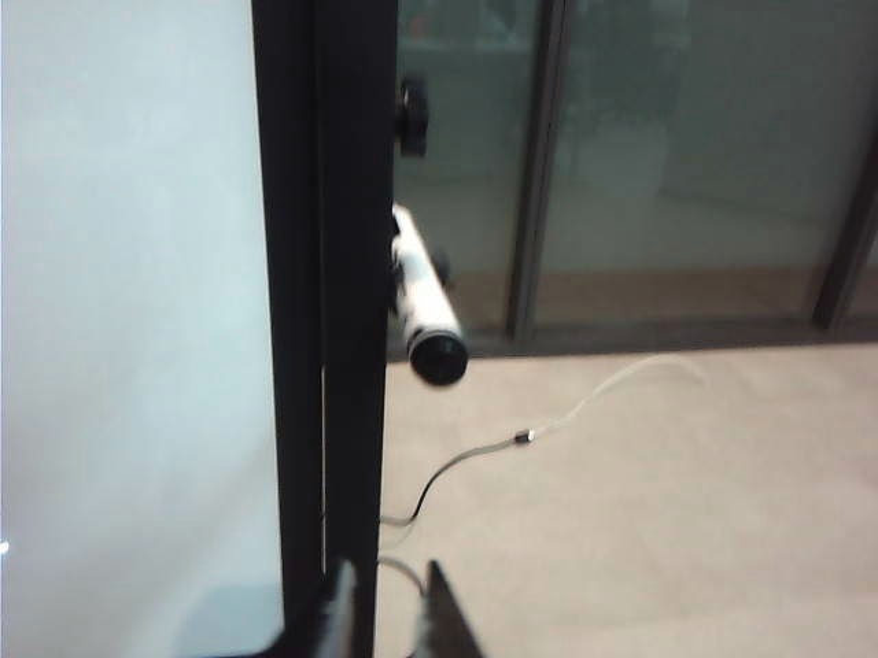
The z-distance from the camera to the marker at (423, 306) is 171 mm.
